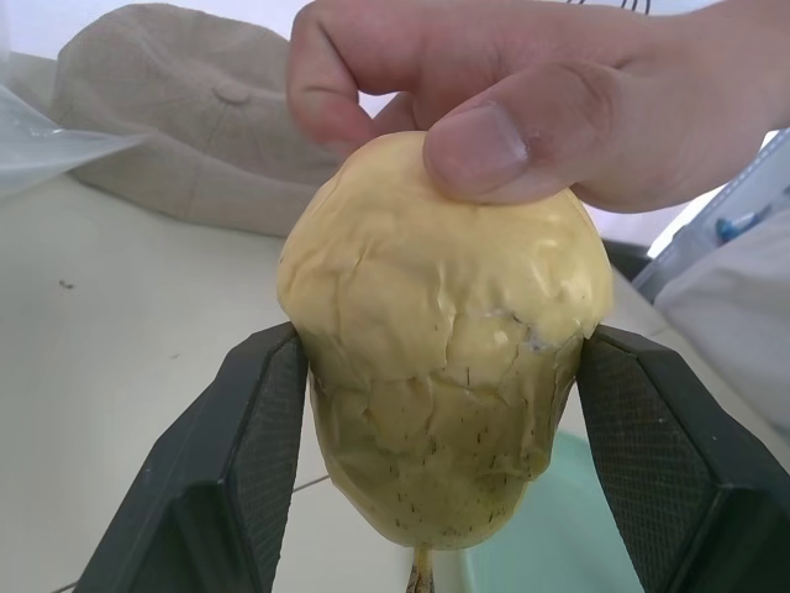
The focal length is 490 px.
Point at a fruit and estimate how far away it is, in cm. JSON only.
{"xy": [442, 372], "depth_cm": 8.2}
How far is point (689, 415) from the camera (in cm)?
6.7
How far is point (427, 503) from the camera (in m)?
0.09
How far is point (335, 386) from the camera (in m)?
0.09
